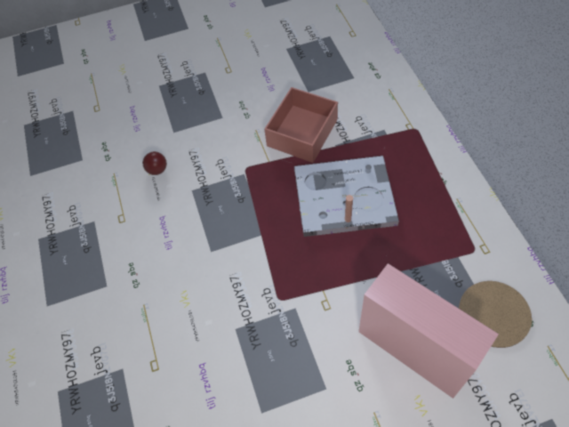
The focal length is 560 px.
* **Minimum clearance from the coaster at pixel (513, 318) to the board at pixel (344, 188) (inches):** 5.9 inches
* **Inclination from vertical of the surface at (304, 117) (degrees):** 90°
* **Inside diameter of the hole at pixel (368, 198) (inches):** 2.0 inches
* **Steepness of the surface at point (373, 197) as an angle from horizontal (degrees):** 0°
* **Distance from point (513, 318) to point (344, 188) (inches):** 13.1 inches
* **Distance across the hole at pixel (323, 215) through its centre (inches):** 0.6 inches
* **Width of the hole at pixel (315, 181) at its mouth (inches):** 1.5 inches
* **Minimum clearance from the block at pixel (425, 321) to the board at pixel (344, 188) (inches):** 5.3 inches
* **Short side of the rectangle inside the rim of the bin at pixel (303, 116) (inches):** 3.5 inches
